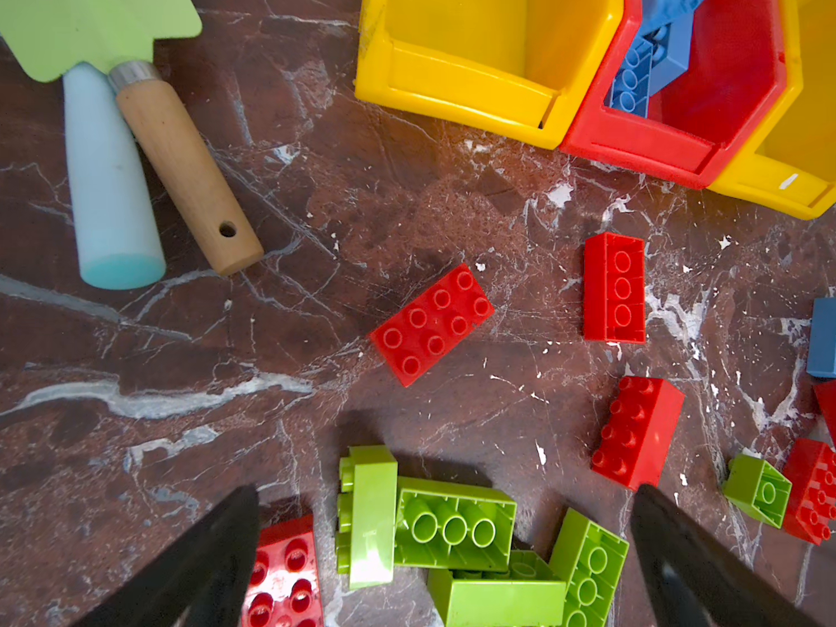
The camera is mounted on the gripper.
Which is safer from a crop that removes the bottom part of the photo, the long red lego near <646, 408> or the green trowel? The green trowel.
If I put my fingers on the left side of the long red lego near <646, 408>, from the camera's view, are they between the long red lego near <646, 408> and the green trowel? Yes.
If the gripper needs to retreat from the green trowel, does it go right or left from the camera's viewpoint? Right.
